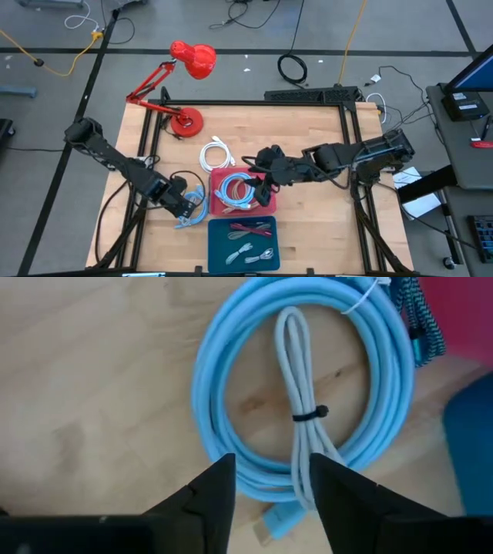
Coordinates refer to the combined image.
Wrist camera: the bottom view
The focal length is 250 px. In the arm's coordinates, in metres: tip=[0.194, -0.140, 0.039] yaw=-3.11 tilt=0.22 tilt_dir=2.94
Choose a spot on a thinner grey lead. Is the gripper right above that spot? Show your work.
Thinner grey lead: at (303, 423)
Spot straight below the gripper: (249, 419)
Offset right in the picture ≈ 0.025 m
Offset up in the picture ≈ 0.004 m
Picture right, in the arm's axes = (cos(yaw), sin(yaw)) = (cos(-3.11), sin(-3.11)) = (-1.000, -0.032)
Picture up, in the arm's axes = (-sin(yaw), cos(yaw)) = (0.032, -1.000)
Move = offset right × picture right + offset up × picture up = 0.025 × (-1.000, -0.032) + 0.004 × (0.032, -1.000) = (-0.025, -0.005) m
New position = tip + move = (0.194, -0.140) + (-0.025, -0.005) = (0.169, -0.145) m
Distance to move = √((-0.025)² + (-0.005)²) = 0.025 m
Lined up (within 0.02 m)? 0.025 ≥ 0.02, so no
